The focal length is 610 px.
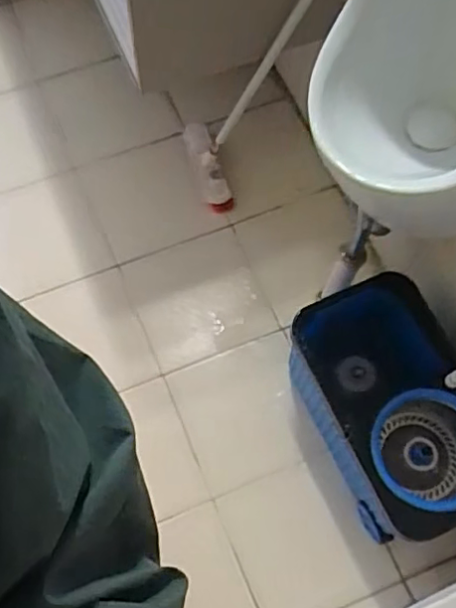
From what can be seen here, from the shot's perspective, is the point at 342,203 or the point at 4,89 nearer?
the point at 342,203

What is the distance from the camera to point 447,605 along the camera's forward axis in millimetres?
862

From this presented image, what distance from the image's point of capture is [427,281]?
4.781ft

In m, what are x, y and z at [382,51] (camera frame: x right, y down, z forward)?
(0.254, -0.412, 1.062)

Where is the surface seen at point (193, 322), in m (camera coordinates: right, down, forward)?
(-0.082, 0.047, 1.424)

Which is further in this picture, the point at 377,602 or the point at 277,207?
the point at 277,207

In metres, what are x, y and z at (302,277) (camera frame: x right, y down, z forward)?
(0.174, -0.057, 1.462)

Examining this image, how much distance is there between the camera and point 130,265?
1500 mm

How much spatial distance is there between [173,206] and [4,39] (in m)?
0.674

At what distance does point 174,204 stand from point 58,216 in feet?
0.960

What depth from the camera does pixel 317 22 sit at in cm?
125.4

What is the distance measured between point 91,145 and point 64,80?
18.5 centimetres

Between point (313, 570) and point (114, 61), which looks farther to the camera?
point (114, 61)

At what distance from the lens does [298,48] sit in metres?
1.344

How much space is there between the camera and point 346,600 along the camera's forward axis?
1.178 meters

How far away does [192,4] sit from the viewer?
128.3 cm

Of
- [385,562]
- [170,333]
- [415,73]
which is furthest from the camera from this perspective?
[170,333]

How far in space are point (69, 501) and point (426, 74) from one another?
41.74 inches

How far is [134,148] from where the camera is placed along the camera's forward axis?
1566 mm

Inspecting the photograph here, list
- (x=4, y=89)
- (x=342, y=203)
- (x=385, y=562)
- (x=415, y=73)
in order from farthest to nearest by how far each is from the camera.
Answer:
(x=4, y=89) → (x=342, y=203) → (x=385, y=562) → (x=415, y=73)

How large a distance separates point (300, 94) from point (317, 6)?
0.334 metres

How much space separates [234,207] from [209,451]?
600 mm

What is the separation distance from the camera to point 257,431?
52.15 inches
